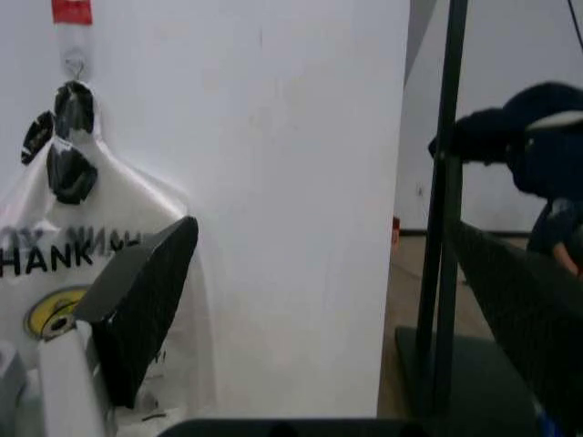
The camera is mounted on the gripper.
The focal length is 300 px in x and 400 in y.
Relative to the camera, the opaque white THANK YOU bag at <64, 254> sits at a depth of forty-three centimetres.
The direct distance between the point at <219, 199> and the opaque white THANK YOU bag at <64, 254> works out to twenty-three centimetres.
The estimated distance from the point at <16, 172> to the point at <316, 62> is forty-six centimetres.
